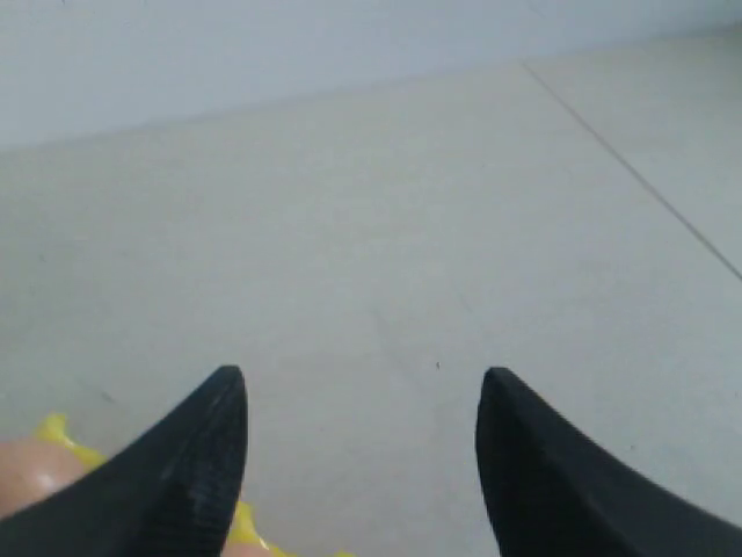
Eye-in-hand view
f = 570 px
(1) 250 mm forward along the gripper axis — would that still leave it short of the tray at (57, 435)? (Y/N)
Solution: N.
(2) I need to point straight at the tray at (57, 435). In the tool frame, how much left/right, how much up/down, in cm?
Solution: 13.5 cm to the left, 9.0 cm down.
